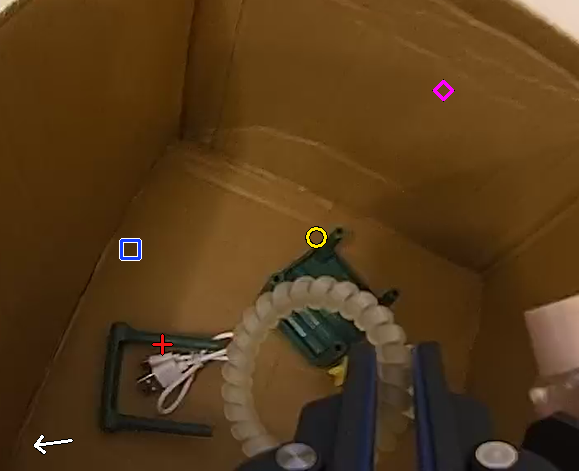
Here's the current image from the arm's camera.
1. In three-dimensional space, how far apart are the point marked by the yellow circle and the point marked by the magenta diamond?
13.7 cm
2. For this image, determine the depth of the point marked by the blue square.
30.9 cm
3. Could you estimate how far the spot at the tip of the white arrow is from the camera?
24.4 cm
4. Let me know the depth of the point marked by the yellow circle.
34.5 cm
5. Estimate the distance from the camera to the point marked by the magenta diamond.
25.3 cm
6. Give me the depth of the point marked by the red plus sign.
28.3 cm
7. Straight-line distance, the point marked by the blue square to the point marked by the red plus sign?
6.5 cm
